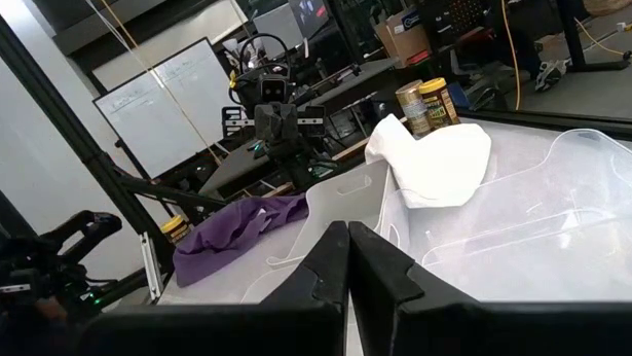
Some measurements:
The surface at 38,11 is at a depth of 3.19 m.
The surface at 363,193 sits 0.51 m from the camera.
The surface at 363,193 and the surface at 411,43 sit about 2.21 m from each other.
